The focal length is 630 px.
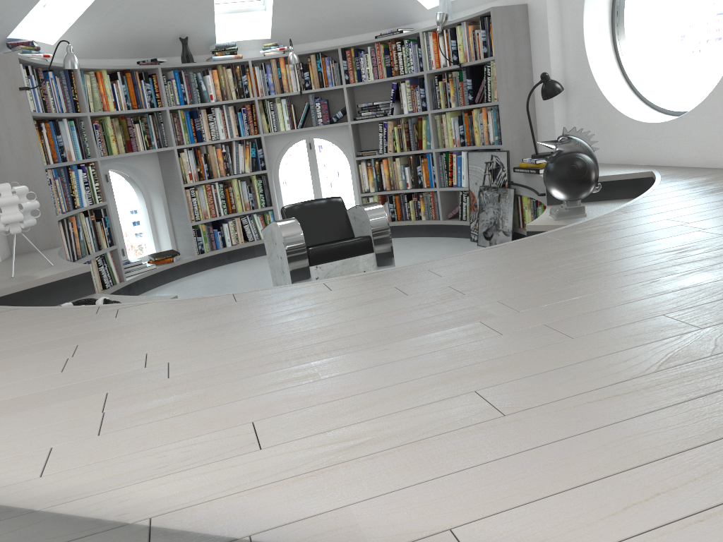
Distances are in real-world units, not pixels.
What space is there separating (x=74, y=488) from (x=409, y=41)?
5.61 meters

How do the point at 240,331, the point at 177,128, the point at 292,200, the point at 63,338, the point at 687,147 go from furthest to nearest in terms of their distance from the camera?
1. the point at 292,200
2. the point at 177,128
3. the point at 687,147
4. the point at 63,338
5. the point at 240,331

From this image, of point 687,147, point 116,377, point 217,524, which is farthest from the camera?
point 687,147

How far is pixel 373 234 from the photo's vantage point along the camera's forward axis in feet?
15.3

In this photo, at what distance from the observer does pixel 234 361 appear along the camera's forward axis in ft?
5.73

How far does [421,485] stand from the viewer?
105 cm

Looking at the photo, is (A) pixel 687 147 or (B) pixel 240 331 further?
(A) pixel 687 147

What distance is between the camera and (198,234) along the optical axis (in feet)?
20.9

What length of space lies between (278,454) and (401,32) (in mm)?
5592

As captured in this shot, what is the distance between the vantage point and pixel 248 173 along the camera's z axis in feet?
21.6

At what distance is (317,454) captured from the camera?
3.91ft

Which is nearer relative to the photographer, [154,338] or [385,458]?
[385,458]

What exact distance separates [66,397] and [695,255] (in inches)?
79.7

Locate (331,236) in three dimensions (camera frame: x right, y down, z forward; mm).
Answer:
(-238, -123, 4973)

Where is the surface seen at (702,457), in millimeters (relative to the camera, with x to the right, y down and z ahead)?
(554, 334, 1018)

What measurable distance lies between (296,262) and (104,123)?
245 centimetres

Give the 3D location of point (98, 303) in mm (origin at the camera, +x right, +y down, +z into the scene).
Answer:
(-1376, 270, 3273)

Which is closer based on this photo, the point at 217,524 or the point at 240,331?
the point at 217,524

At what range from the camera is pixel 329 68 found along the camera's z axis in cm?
651

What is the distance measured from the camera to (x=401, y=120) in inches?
254

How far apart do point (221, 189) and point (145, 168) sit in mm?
765

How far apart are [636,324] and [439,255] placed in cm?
405

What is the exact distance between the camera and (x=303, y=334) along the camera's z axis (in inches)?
74.4
